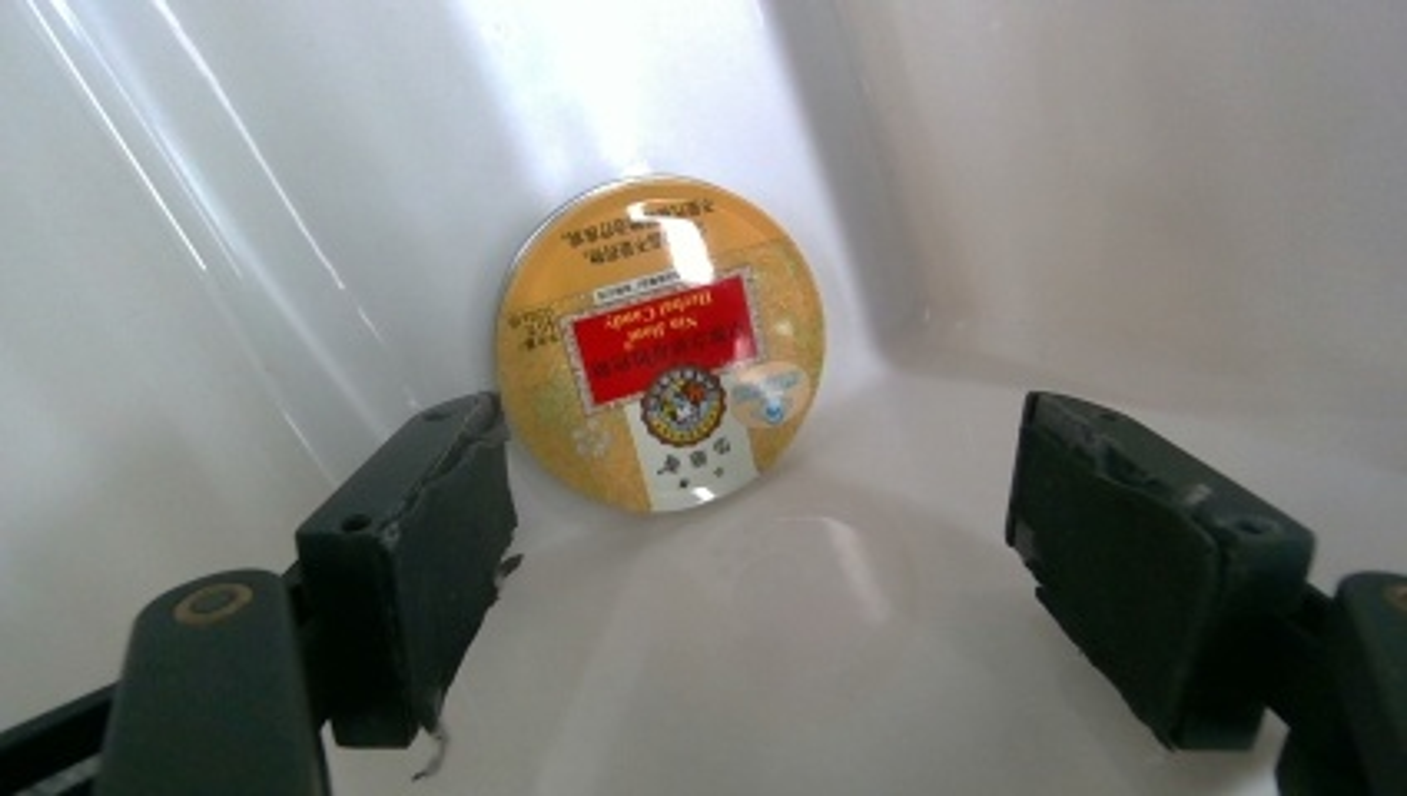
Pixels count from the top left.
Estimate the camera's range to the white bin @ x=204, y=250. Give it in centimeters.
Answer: It's about 14.3 cm away.
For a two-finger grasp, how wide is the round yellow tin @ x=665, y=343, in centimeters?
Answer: That'd be about 6.8 cm.
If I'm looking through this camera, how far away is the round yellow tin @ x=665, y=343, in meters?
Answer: Somewhere near 0.148 m.
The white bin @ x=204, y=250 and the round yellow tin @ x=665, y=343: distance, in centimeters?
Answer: Close to 9.4 cm.
